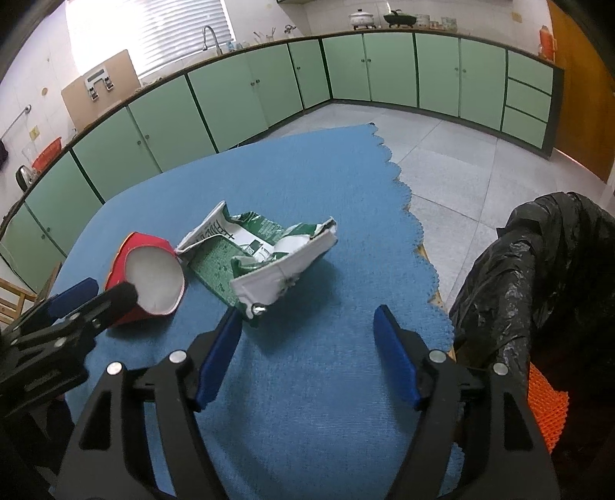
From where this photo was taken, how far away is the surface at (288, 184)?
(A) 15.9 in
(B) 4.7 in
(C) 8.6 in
C
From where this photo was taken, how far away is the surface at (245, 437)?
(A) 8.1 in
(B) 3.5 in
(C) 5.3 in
B
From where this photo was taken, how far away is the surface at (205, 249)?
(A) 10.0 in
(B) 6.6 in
B
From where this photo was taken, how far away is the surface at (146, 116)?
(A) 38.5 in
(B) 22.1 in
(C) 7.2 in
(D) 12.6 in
A
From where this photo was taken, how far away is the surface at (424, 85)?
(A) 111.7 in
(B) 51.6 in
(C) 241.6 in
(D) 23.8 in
B
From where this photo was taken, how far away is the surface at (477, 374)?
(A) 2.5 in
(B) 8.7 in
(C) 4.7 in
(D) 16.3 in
A
